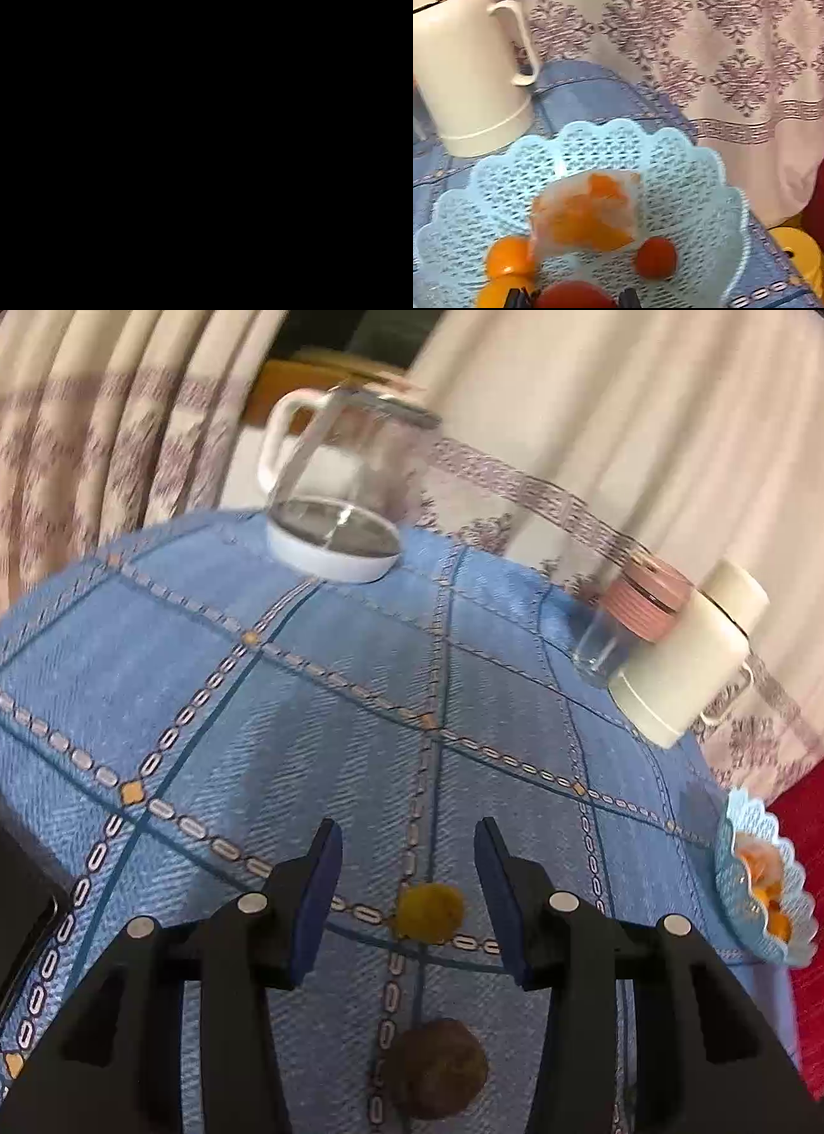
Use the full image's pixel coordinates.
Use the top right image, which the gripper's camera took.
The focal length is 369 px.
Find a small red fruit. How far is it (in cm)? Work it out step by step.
Pixel: (655, 258)
Edges: (635, 259), (678, 259)
Size in pixels = 678 - 635 = 43 px
Physical size ≈ 2.7 cm
Distance from the camera = focal length · physical size / size in pixels = 369 · 2.7 / 43 = 23.2 cm
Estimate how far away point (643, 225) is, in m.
0.266
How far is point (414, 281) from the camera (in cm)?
21.8
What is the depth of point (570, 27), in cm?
58.4
